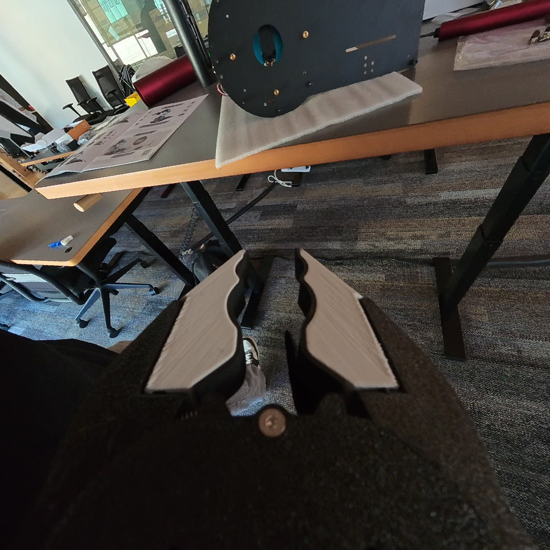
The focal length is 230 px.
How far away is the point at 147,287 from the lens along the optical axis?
175.5 cm

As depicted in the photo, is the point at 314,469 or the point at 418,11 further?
the point at 418,11

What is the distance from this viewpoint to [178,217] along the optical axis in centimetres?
238.9

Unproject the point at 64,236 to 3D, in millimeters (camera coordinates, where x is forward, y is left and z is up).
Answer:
(1109, 1014, 185)

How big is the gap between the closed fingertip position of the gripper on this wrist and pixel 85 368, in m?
0.275

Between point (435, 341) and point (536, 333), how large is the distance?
386 mm

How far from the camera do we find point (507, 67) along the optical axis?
0.861ft

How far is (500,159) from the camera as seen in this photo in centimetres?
158.7

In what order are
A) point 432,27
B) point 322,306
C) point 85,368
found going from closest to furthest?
point 322,306, point 85,368, point 432,27

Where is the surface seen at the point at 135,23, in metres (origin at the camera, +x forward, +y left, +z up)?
(3.681, 2.232, 4.019)

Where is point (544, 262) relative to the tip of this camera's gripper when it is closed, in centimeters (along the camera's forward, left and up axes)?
(97.2, -131.2, 4.6)

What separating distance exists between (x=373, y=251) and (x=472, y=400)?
86.0 cm

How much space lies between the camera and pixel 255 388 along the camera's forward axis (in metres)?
0.967

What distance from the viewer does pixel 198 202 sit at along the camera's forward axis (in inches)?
35.83

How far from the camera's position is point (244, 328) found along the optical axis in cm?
138.0

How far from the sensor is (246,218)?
6.686 feet

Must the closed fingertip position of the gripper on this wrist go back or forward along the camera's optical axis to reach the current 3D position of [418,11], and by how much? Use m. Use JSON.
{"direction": "forward", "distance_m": 0.146}

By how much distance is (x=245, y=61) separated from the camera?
0.322 m

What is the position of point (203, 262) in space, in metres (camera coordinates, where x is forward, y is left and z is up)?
(1.226, 0.381, 0.065)

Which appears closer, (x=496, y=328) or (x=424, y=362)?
(x=424, y=362)

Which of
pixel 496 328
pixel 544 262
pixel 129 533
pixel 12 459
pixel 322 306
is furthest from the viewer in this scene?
pixel 544 262

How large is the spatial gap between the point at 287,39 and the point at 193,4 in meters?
4.865

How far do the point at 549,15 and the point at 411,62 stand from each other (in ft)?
0.541

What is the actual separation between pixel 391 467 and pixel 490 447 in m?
1.246

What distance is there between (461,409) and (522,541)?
0.022 meters

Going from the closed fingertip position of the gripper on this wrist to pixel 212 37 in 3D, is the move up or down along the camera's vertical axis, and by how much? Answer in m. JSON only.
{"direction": "up", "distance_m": 0.301}

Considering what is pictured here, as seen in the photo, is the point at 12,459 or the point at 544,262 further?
the point at 544,262
